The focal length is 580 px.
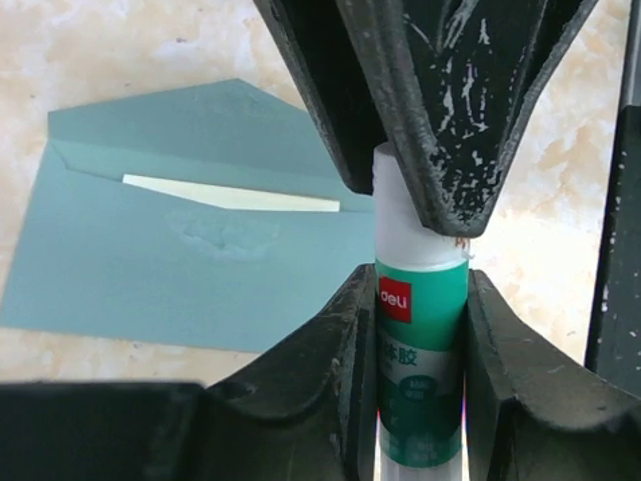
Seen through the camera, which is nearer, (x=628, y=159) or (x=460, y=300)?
(x=460, y=300)

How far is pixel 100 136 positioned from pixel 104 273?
83 mm

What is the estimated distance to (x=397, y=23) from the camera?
0.077 metres

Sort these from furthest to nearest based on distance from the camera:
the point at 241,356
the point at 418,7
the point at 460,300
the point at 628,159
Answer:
the point at 628,159 → the point at 241,356 → the point at 460,300 → the point at 418,7

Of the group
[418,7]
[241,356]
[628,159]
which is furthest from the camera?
[628,159]

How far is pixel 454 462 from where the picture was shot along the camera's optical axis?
5.12 inches

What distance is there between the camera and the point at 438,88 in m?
0.086

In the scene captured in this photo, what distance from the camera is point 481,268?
0.363 meters

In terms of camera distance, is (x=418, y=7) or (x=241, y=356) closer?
(x=418, y=7)

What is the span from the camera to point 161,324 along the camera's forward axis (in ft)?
1.156

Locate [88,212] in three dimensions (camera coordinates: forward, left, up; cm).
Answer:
(36.5, 13.3, 1.7)

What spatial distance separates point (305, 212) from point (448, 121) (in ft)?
0.914

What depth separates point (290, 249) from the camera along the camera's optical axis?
36.2 cm

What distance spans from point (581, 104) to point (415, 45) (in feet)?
1.183

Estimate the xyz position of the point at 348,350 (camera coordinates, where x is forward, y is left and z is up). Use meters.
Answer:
(0.095, -0.005, -0.017)

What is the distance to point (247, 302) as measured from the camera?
0.356m

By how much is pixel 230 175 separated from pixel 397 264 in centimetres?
27.1

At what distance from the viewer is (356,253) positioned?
363 mm

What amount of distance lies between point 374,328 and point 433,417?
0.078ft

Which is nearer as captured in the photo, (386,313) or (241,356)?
(386,313)

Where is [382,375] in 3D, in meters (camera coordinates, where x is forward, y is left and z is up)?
(0.126, -0.014, -0.029)

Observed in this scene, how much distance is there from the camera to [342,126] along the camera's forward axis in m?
0.109
